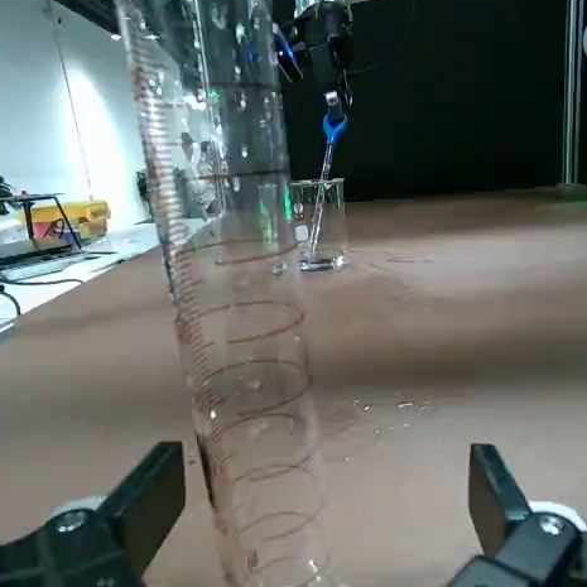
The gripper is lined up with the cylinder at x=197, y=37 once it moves 0.9 inches left and 4.3 inches up.
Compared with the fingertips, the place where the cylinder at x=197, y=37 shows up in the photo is higher.
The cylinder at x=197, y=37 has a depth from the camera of 3.9 inches.
